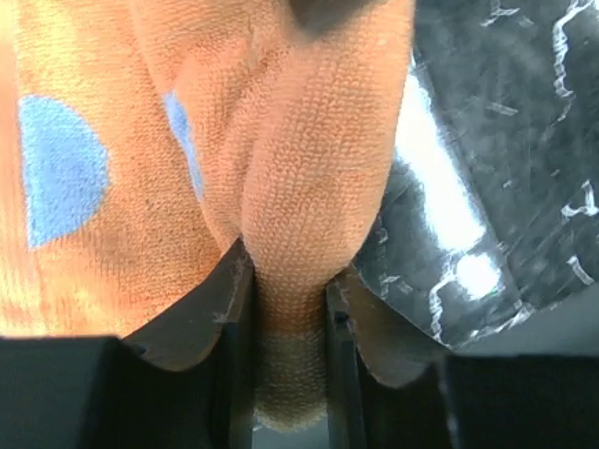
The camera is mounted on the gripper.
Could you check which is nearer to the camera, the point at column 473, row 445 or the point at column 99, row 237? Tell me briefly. The closer one is the point at column 473, row 445.
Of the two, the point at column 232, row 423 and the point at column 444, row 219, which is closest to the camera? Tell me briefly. Going with the point at column 232, row 423.
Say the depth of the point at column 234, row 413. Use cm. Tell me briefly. Its depth is about 8 cm.
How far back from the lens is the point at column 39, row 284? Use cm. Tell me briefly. 15 cm or so.
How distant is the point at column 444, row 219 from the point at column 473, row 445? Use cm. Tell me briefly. Roughly 14 cm.
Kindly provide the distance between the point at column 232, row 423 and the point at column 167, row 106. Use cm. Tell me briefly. Just about 9 cm.
